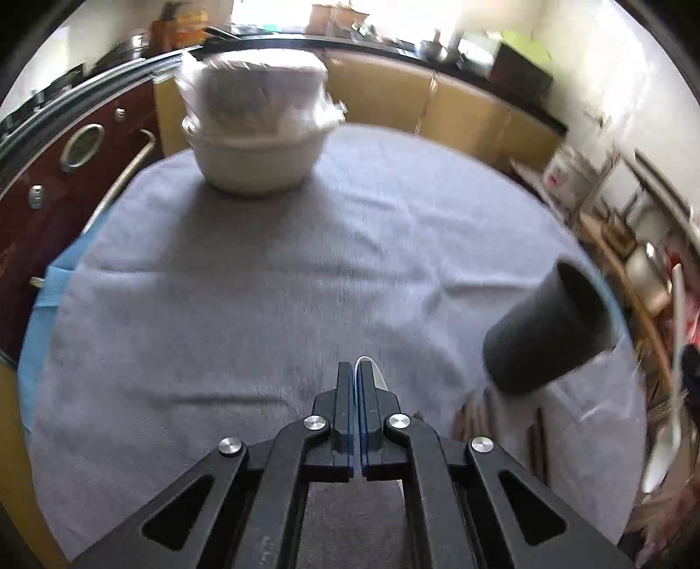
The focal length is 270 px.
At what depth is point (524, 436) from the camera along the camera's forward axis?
17.1 cm

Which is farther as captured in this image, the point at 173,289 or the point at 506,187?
the point at 506,187

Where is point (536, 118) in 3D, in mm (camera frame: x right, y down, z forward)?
(901, -875, 831)

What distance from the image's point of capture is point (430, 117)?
85.7 cm

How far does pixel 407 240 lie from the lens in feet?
0.888

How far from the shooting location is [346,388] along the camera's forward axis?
10.0cm

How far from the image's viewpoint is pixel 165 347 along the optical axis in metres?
0.161

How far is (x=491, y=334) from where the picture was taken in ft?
0.693

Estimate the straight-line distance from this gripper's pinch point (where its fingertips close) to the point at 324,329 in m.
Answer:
0.070

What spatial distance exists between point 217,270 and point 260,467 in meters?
0.181

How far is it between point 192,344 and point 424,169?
40.0cm

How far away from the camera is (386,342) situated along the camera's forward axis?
0.200 metres

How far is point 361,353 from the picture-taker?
19.1cm

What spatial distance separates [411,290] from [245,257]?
0.148m

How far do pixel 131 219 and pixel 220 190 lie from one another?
0.114 meters

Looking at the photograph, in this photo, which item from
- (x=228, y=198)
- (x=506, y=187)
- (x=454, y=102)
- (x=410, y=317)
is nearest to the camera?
(x=410, y=317)

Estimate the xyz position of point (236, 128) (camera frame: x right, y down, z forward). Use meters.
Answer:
(-0.101, -0.153, 0.189)

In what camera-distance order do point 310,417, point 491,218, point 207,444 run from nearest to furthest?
point 310,417, point 207,444, point 491,218

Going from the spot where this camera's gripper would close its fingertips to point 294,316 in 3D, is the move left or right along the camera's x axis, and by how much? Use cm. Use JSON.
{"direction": "left", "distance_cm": 4.1}

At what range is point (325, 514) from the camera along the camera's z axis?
4.91 inches

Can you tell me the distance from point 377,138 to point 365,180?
0.176 metres

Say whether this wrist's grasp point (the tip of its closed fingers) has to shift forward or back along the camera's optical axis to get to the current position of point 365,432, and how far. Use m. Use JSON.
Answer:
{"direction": "back", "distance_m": 0.053}

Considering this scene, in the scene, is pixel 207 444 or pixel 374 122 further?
pixel 374 122

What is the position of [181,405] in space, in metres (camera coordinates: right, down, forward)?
(-0.111, 0.069, 0.143)

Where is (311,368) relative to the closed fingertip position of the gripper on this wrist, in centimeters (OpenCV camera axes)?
(-2.6, 1.1, 4.8)

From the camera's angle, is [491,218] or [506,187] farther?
[506,187]

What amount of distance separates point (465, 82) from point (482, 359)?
1.096 m
